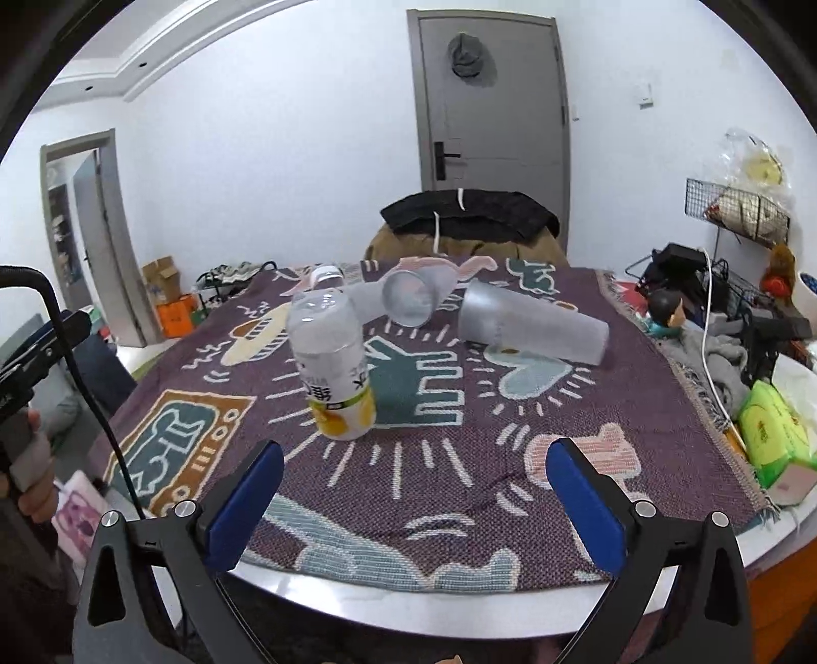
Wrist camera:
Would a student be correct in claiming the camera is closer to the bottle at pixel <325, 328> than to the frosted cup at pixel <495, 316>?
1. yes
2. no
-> 1. yes
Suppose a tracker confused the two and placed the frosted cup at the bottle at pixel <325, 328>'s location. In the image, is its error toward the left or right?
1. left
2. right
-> 1. left
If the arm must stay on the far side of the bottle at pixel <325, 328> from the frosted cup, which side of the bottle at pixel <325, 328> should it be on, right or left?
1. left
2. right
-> 1. left
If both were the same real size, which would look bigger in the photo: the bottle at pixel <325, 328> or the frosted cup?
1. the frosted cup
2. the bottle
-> 2. the bottle
